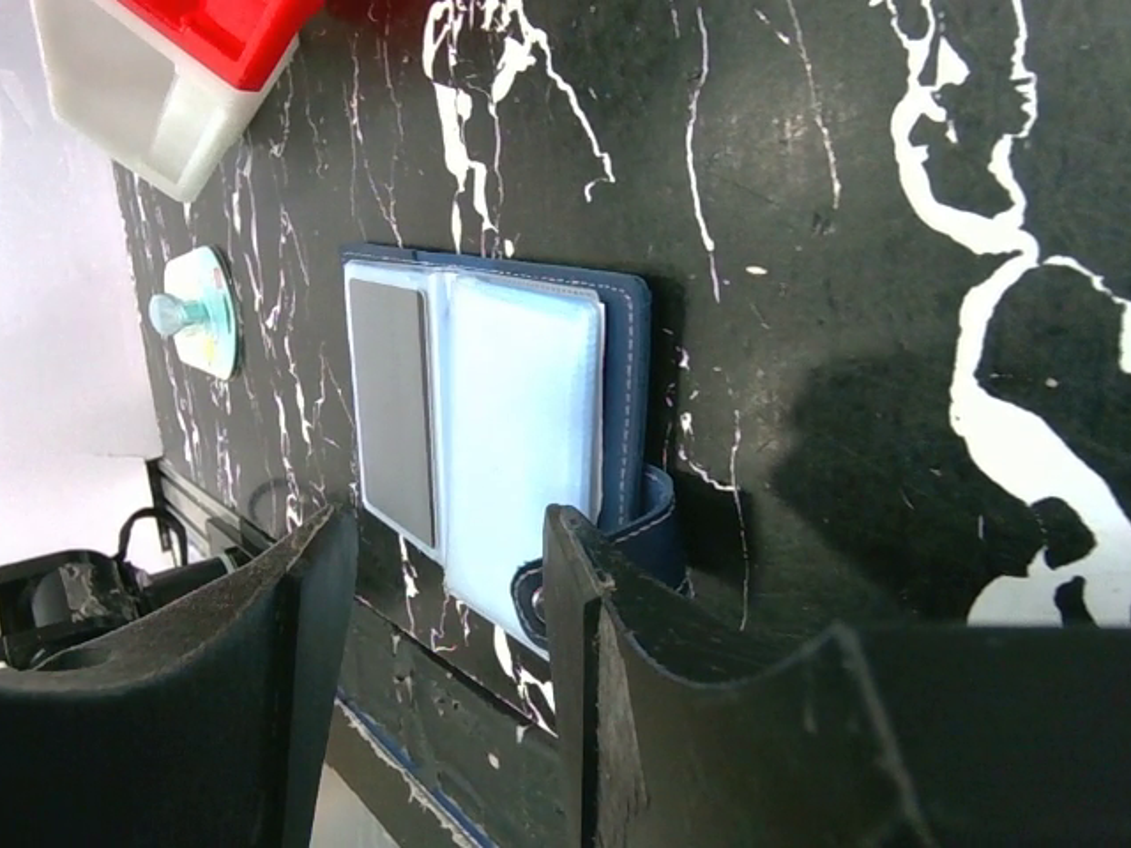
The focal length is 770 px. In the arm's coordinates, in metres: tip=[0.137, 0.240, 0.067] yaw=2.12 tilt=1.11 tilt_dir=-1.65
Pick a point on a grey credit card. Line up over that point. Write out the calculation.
Grey credit card: pixel (386, 325)
Where the gripper would land: (622, 476)
Gap right in the picture ≈ -0.113 m
Gap up in the picture ≈ 0.017 m
Picture right, in the arm's axes = (cos(yaw), sin(yaw)) = (cos(2.12), sin(2.12)) = (-0.522, 0.853)
Picture up, in the arm's axes = (-sin(yaw), cos(yaw)) = (-0.853, -0.522)
Move = gap right × picture right + gap up × picture up = -0.113 × (-0.522, 0.853) + 0.017 × (-0.853, -0.522) = (0.044, -0.105) m
New position = tip + move = (0.137, 0.240) + (0.044, -0.105) = (0.181, 0.135) m
Distance to move = √(0.044² + (-0.105)²) = 0.114 m
Lined up before moving (within 0.02 m)? 0.114 ≥ 0.02, so no
